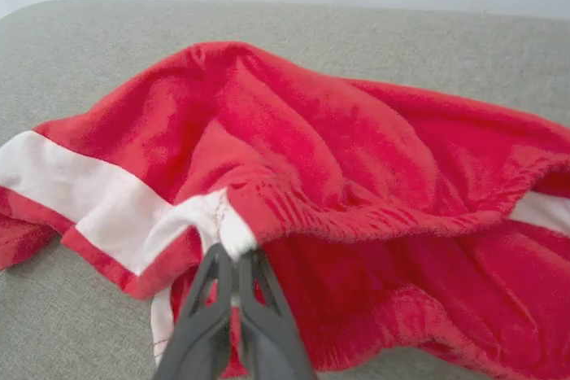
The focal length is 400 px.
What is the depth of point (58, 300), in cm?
20.8
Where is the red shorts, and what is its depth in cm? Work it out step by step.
Pixel: (353, 157)
Opposite edges: (325, 371), (351, 79)
Apparent size = √((351 - 325)² + (371 - 79)²) = 293 px
True size ≈ 12.3 cm
Distance from the camera = focal length × true size / apparent size = 400 × 12.3 / 293 = 16.8 cm
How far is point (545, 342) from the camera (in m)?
0.131
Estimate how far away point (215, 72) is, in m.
0.196
